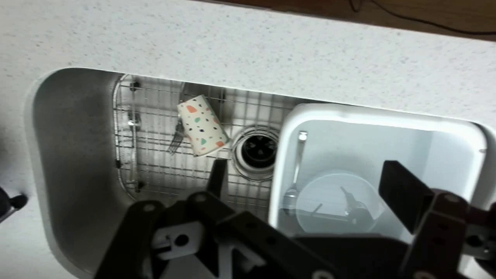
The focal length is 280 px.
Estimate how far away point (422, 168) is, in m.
0.54
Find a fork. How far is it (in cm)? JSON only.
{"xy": [177, 138], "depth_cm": 64.6}
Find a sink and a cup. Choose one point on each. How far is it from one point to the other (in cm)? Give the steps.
Sink: at (74, 155), depth ≈ 54.0 cm
Cup: at (204, 125), depth ≈ 55.3 cm
Offset in the image plane ≈ 25.1 cm
Depth offset = 55.3 - 54.0 = 1.3 cm
Straight-line distance = sqrt(offset in the image plane^2 + depth offset^2) = sqrt(25.1^2 + 1.3^2) = 25.1 cm
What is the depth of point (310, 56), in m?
0.35
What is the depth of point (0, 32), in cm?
36.4
